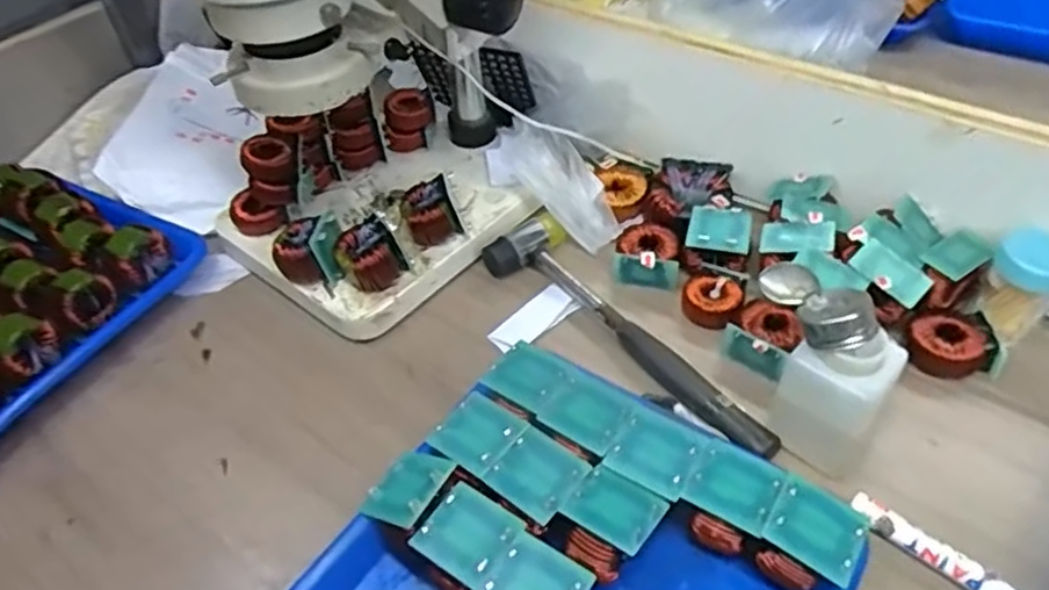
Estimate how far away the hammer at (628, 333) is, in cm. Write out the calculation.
Edges: (528, 218), (771, 458)
Physical span parallel to the image plane ≈ 24.7 cm
Span in pixels = √((771 - 528)² + (458 - 218)²) = 342 px
Focal length ≈ 750 px
Depth = focal length × physical span / span in pixels = 750 × 24.7 / 342 = 54.2 cm
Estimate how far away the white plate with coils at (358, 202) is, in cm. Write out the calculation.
Edges: (244, 266), (441, 106)
Physical span parallel to the image plane ≈ 20.5 cm
Span in pixels = √((441 - 244)² + (266 - 106)²) = 254 px
Depth = focal length × physical span / span in pixels = 750 × 20.5 / 254 = 60.5 cm
